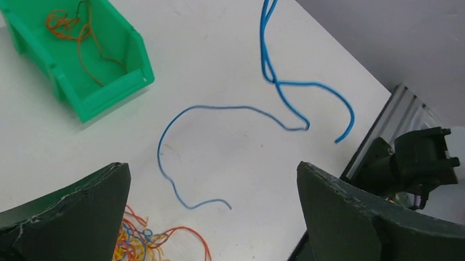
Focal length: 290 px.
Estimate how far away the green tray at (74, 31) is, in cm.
37.9
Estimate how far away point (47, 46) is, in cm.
41.0
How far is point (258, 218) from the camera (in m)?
0.422
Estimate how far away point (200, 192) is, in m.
0.408
